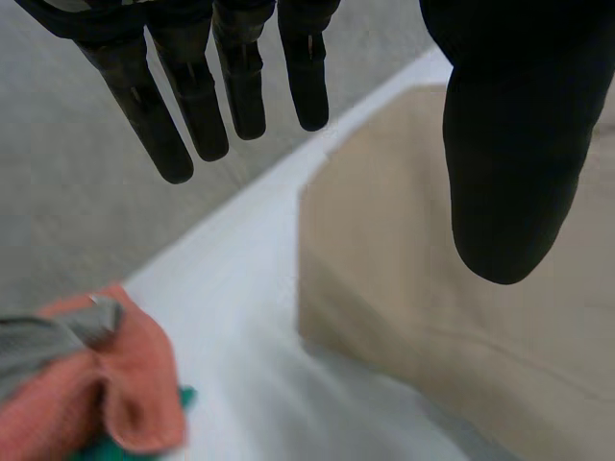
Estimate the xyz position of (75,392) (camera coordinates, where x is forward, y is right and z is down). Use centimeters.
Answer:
(24.8, -15.5, 10.5)

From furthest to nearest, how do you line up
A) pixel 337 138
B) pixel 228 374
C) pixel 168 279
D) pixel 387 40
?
pixel 387 40, pixel 337 138, pixel 168 279, pixel 228 374

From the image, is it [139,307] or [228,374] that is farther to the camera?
[139,307]

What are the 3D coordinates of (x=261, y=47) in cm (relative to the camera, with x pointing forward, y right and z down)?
(71.9, -8.9, -35.7)

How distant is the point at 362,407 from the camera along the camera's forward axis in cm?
23.3

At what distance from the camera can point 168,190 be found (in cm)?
67.5

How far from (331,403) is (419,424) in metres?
0.056

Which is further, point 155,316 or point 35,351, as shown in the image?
point 155,316

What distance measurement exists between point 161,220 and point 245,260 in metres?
0.292

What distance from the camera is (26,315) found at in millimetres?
337

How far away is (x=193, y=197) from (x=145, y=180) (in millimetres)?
88

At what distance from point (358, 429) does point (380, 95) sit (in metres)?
0.729

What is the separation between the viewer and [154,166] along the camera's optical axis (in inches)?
25.89

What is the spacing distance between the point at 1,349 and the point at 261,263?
0.240 m

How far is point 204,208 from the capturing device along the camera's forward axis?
0.713m

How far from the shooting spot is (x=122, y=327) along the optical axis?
0.439m

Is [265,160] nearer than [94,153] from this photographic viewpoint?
No

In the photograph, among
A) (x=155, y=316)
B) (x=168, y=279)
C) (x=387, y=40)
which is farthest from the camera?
(x=387, y=40)

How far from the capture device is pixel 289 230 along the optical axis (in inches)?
18.46

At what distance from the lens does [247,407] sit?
0.869 ft

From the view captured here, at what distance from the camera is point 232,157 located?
2.376 ft

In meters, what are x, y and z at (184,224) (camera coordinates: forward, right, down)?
(0.698, -0.231, -0.018)

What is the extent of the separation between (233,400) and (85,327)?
0.661 feet
